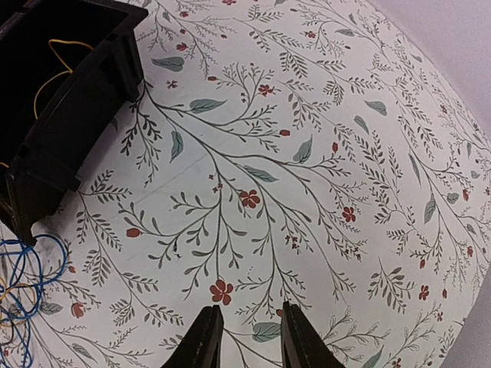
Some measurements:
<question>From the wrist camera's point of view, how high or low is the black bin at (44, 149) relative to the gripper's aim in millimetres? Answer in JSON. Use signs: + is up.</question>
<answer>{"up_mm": 52}</answer>
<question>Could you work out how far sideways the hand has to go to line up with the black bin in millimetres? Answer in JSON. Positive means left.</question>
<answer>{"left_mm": 121}</answer>
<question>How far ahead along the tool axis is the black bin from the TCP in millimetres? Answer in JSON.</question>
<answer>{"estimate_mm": 57}</answer>
